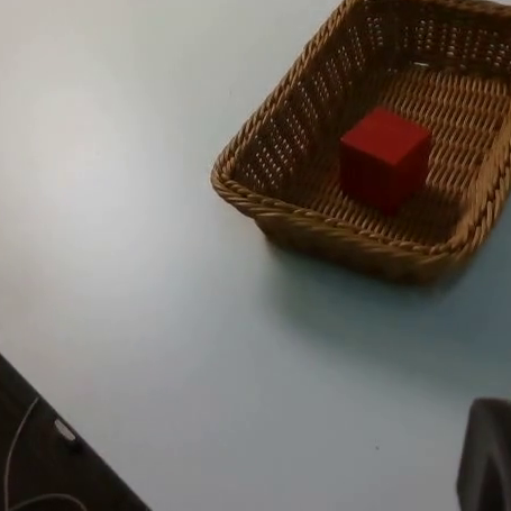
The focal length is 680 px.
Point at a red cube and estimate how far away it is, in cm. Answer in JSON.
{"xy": [385, 148], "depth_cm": 50.4}
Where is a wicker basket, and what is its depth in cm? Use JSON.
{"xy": [468, 67], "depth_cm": 62.8}
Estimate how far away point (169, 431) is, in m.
0.433
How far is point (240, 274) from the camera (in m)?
0.511
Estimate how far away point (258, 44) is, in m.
0.709
